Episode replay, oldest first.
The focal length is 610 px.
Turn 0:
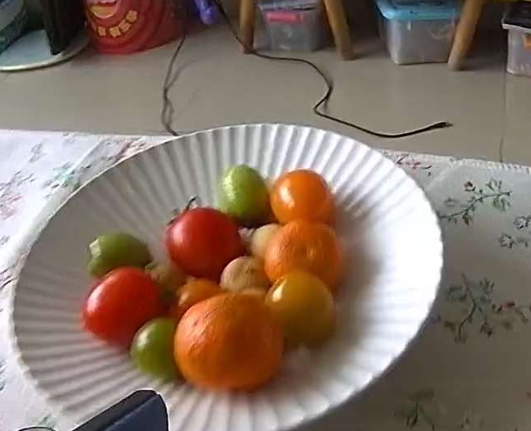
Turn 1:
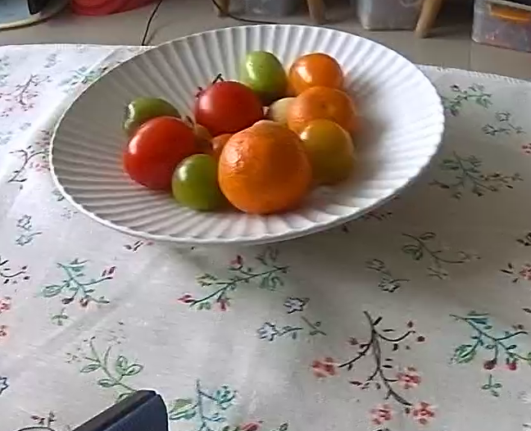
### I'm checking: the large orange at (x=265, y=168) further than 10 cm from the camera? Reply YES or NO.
YES.

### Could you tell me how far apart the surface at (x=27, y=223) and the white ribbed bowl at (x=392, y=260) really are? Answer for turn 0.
About 24.9 cm.

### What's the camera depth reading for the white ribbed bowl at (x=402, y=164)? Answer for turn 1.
About 28.6 cm.

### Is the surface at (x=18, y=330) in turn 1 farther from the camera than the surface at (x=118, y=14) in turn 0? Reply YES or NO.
NO.

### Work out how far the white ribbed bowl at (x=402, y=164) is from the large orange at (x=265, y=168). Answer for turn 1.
About 6.9 cm.

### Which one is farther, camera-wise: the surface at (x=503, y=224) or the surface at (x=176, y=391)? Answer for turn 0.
The surface at (x=503, y=224).

